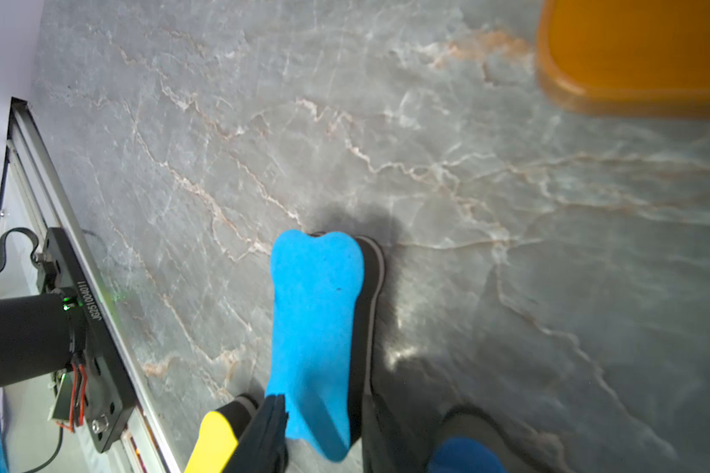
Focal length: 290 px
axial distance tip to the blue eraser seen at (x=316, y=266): 2 centimetres
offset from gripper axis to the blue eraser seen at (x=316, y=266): left: 0 centimetres, up: 4 centimetres
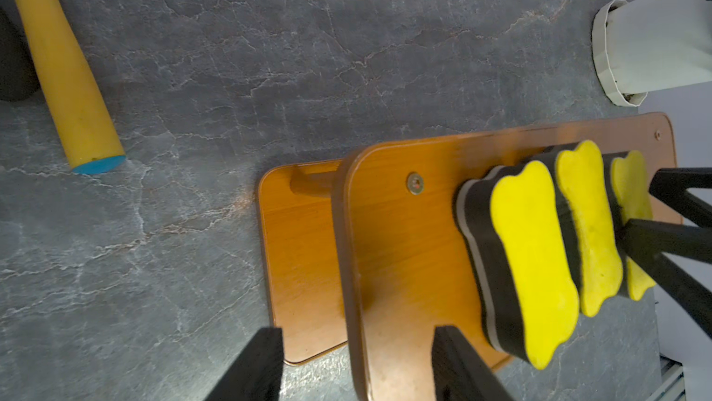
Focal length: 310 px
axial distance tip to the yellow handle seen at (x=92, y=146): 9 centimetres
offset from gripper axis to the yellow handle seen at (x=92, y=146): left: 14 centimetres, up: 2 centimetres
